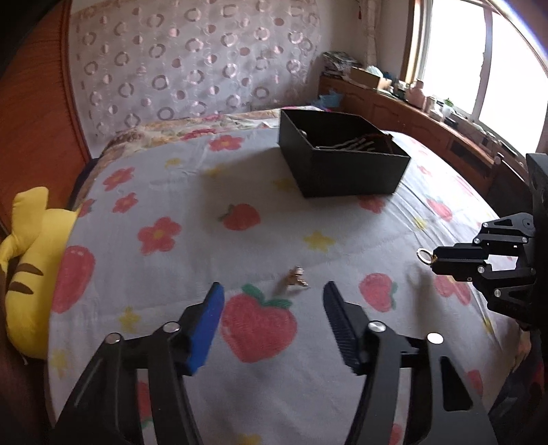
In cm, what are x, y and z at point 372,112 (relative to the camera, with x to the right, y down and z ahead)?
(81.2, -100.0, 139.6)

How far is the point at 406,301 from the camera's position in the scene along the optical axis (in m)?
0.140

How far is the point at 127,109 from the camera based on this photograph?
1308mm

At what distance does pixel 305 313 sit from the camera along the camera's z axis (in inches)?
5.28

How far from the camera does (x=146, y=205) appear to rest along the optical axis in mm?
197

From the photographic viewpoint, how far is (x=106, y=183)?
0.226m

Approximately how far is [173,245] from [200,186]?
8.3 centimetres

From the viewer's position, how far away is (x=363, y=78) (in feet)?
4.369

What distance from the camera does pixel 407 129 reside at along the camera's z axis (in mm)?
1152

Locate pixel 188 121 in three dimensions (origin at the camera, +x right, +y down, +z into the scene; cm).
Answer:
(-52.6, -68.4, 108.7)

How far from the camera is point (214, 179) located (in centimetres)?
22.9

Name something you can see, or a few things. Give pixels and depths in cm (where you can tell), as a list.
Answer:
- black open box (342, 160): 18.3 cm
- yellow striped plush toy (30, 274)
- small gold trinket (296, 277): 15.1 cm
- cluttered wooden cabinet (427, 119): 96.2 cm
- patterned curtain (192, 61): 126.7 cm

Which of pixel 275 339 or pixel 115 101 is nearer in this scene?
pixel 275 339

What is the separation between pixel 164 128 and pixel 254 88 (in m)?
1.144

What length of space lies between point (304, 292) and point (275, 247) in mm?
45

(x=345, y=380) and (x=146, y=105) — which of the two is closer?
(x=345, y=380)

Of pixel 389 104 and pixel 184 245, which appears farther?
pixel 389 104

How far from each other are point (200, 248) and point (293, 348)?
0.105 metres
